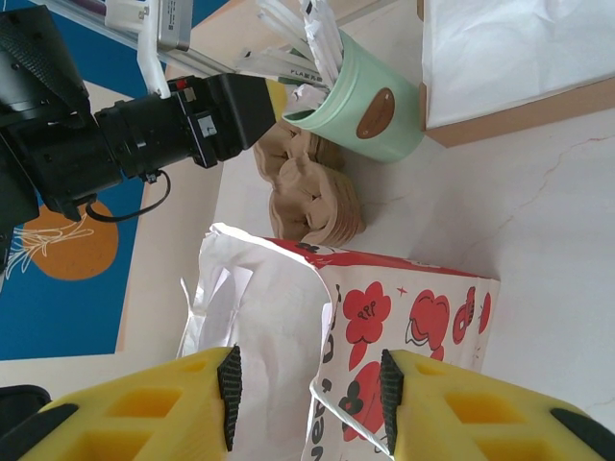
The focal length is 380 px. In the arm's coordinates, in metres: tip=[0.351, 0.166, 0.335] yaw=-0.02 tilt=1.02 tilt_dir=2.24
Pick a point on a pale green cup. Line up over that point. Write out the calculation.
Pale green cup: pixel (368, 115)
Going straight down, the gripper lands at: (589, 339)
Offset right in the picture ≈ -0.141 m
Offset up in the picture ≈ 0.225 m
Picture right, in the arm's axes = (cos(yaw), sin(yaw)) = (cos(-0.02), sin(-0.02)) = (1.000, -0.020)
Picture up, in the arm's axes = (-sin(yaw), cos(yaw)) = (0.020, 1.000)
Move = offset right * picture right + offset up * picture up = -0.141 * (1.000, -0.020) + 0.225 * (0.020, 1.000) = (-0.136, 0.228) m
Goal = tip + move = (0.351, 0.166) + (-0.136, 0.228) = (0.215, 0.394) m
Distance to move = sqrt((-0.136)^2 + 0.228^2) = 0.265 m
Lined up to begin with (within 0.02 m)? 0.265 >= 0.02, so no
